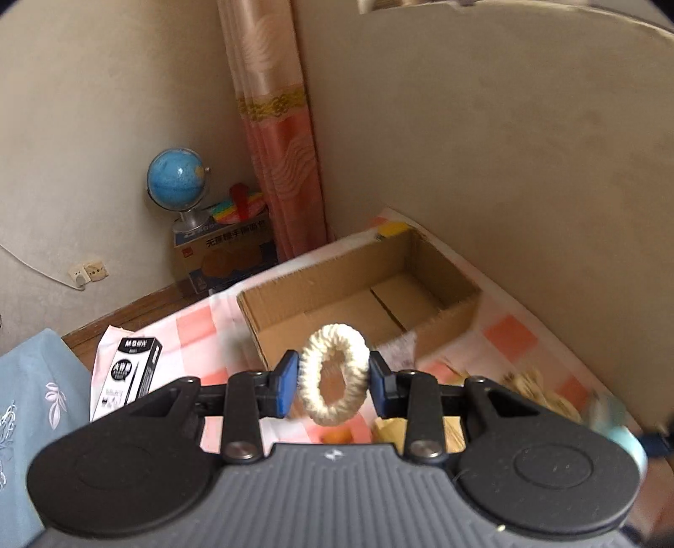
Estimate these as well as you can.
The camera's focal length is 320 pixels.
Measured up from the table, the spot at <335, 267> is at 2.2 inches.
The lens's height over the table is 11.4 inches.
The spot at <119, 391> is 0.8 inches above the table.
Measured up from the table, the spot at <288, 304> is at 1.2 inches.
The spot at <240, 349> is 0.0 inches above the table.
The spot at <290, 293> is 1.7 inches above the table.
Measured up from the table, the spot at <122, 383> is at 0.8 inches.
